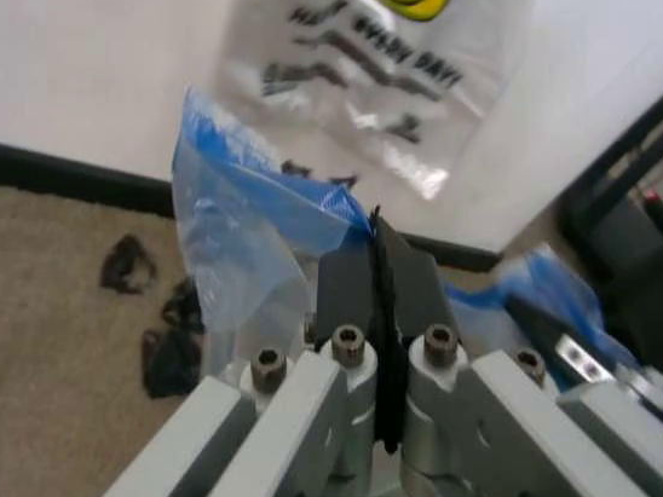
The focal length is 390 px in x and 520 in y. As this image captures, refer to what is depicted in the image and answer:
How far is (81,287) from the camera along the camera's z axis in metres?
0.462

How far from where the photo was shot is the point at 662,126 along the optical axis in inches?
43.09

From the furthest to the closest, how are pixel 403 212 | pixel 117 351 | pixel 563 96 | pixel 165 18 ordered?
pixel 403 212
pixel 563 96
pixel 117 351
pixel 165 18

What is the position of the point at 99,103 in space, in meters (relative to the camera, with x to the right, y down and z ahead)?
(-0.250, -0.118, 0.424)

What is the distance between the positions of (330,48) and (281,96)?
6.5cm

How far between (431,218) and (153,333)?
0.466 meters

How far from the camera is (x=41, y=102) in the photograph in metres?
0.410

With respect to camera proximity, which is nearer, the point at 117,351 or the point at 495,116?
the point at 117,351

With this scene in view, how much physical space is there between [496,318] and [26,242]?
50.0 cm

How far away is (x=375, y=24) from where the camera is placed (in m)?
0.401

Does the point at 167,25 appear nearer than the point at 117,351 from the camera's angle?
Yes

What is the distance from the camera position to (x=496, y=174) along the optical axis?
65.1 cm

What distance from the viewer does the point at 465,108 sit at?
45.8 cm

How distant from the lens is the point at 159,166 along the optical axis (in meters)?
0.498

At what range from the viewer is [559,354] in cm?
22.4

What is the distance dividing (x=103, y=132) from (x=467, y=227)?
23.75 inches

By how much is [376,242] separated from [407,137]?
38.3 cm

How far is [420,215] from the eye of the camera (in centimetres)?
68.7

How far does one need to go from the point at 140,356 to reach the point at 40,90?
0.778ft

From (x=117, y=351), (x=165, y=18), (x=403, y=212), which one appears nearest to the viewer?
(x=165, y=18)

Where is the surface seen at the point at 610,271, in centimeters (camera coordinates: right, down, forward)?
(74.0, 4.6, 102.8)

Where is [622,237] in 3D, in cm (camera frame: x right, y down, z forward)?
(85.3, -2.4, 113.5)

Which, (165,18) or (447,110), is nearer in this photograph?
(165,18)
